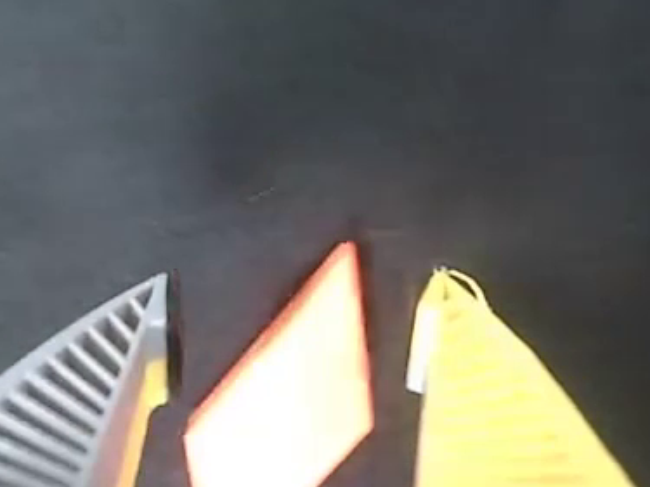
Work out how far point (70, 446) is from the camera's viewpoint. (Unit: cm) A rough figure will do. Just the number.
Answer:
9
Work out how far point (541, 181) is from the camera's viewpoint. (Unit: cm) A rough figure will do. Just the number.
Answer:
13
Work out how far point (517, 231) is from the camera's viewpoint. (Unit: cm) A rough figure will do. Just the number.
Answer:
14
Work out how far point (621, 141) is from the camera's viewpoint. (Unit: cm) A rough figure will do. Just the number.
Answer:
13
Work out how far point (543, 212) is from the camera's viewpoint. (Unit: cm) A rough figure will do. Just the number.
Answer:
14
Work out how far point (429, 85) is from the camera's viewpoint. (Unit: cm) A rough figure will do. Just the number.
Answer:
13
